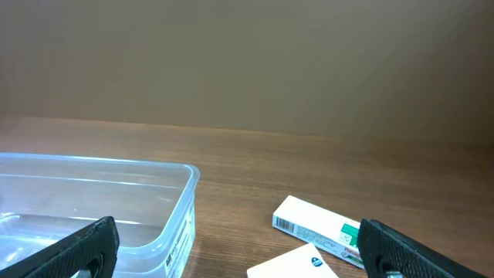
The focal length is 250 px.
The separation between the fingertips and the container at x=62, y=190 measures 34 centimeters.
